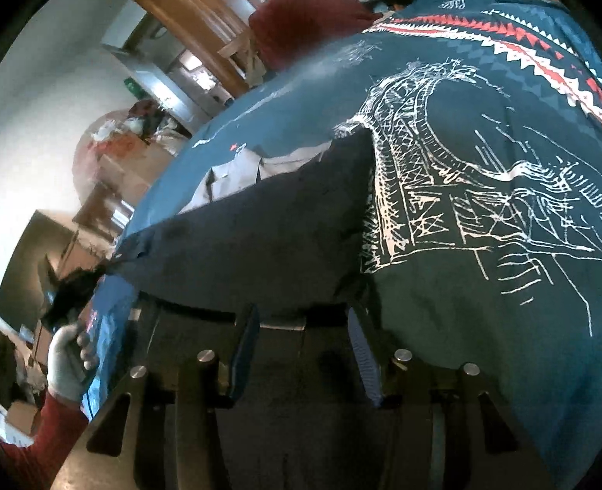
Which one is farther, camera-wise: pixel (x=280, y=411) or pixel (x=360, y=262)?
pixel (x=360, y=262)
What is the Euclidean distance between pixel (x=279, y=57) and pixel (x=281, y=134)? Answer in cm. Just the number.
106.9
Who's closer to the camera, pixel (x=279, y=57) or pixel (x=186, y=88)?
pixel (x=279, y=57)
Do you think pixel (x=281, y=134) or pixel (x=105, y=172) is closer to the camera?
pixel (x=281, y=134)
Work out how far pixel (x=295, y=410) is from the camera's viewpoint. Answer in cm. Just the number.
12.5
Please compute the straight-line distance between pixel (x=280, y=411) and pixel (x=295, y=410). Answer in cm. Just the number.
1.1
